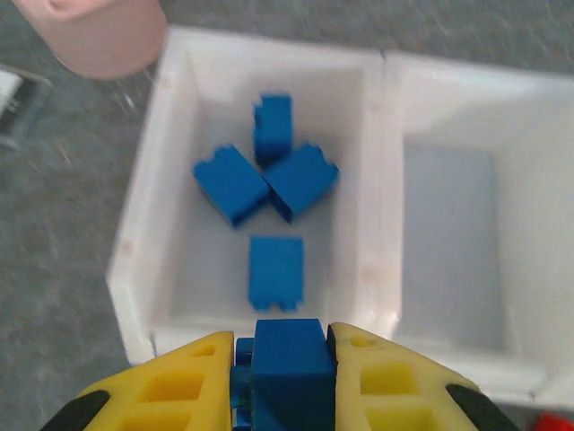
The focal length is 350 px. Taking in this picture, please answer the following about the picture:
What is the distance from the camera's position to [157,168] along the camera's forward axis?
173 millimetres

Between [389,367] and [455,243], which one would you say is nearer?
[389,367]

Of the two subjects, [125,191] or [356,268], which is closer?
[356,268]

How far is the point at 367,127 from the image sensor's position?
0.184 m

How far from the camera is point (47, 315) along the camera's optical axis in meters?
0.222

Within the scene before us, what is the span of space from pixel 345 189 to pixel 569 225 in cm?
12.4

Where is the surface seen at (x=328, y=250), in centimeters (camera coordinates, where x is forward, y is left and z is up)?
(23.9, -3.1, -2.3)

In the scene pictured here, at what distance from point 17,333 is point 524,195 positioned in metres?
0.337

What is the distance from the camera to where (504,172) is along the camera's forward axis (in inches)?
9.98

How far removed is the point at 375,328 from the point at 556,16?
1.131ft

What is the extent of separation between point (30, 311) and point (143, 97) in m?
0.167

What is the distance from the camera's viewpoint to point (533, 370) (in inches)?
7.39

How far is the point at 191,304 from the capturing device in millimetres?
227

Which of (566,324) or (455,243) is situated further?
(455,243)

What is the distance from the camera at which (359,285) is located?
0.162 metres

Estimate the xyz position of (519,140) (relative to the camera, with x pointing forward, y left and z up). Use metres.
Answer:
(0.238, -0.162, 0.052)

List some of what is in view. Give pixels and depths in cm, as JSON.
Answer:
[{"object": "bin", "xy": [148, 211], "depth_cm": 16.7}, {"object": "blue brick", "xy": [289, 373], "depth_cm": 6.9}]

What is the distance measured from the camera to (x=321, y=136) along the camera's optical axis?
0.255m
